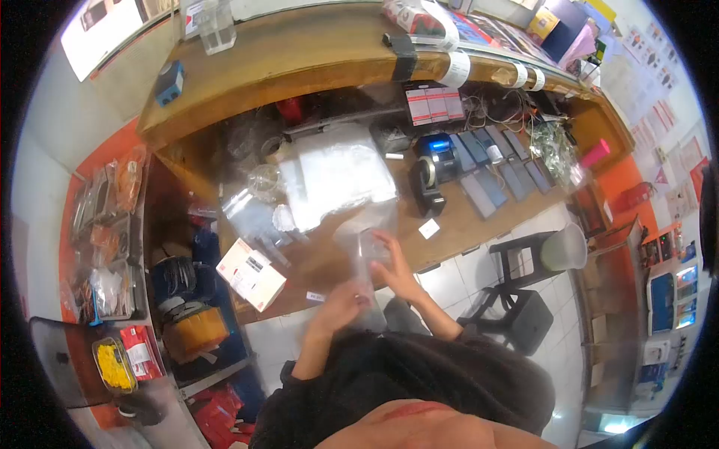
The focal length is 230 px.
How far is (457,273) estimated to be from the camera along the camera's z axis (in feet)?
5.02

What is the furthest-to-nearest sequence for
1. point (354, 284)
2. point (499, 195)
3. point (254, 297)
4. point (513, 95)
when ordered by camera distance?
point (513, 95), point (499, 195), point (254, 297), point (354, 284)

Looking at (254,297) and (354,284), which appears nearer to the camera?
(354,284)

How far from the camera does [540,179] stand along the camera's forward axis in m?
0.81

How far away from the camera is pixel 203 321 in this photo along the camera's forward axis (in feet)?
3.30

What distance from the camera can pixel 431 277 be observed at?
1.53 meters

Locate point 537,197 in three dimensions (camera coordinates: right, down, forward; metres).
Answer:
(0.733, -0.089, 0.779)

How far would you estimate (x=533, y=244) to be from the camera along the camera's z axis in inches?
43.30

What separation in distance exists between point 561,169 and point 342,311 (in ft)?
3.97

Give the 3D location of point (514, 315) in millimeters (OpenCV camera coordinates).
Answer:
(756, 489, 916)

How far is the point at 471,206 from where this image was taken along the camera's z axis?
2.389 feet

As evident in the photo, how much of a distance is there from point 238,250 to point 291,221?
17.5cm

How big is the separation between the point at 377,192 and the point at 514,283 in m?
1.27

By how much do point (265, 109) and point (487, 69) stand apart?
2.212 ft

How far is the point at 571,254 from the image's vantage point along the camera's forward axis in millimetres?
956

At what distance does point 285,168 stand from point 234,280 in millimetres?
360

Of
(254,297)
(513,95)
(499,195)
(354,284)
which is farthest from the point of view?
(513,95)

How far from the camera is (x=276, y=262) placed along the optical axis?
596 millimetres

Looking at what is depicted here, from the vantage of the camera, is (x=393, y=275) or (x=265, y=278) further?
(x=265, y=278)

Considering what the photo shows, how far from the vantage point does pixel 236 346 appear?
1067 millimetres

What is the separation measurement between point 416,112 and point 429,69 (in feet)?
1.05

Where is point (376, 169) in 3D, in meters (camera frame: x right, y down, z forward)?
(0.032, -0.147, 0.673)
